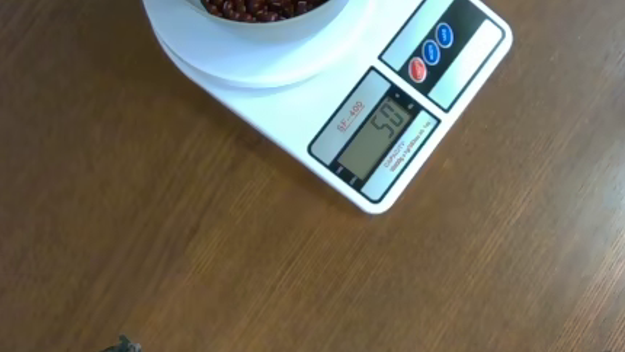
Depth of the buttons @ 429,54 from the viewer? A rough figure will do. Maybe 0.30 m.
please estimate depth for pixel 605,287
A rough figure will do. Pixel 605,287 sits about 0.28 m away.
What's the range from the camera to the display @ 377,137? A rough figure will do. I'd estimate 0.29 m.
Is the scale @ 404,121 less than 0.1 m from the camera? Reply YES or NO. NO
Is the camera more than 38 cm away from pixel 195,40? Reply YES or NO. NO
